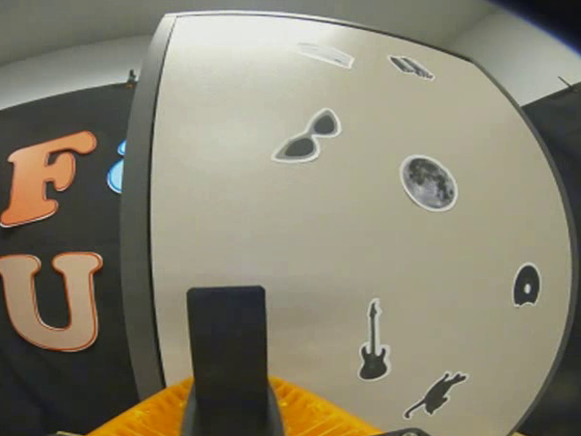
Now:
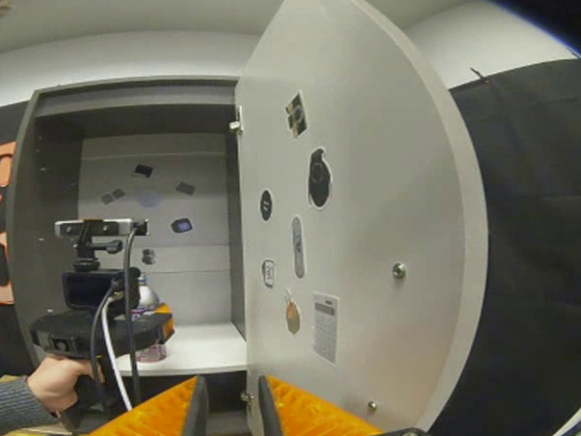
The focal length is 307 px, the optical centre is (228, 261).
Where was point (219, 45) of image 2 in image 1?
hidden
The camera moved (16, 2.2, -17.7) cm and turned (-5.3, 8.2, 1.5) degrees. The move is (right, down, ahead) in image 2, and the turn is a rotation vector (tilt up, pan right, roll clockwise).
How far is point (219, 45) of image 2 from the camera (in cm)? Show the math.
Match in image 1: hidden, so can't triangulate
Estimated depth ≈ 118.7 cm
